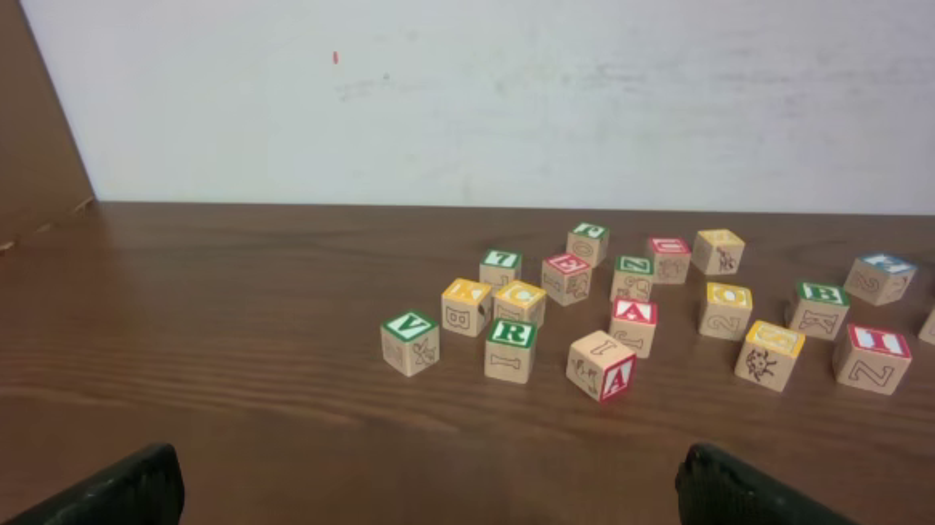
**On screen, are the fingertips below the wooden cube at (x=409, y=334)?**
yes

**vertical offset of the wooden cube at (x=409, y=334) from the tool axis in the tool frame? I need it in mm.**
down: 111 mm

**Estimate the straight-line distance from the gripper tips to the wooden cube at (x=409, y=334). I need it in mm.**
259 mm

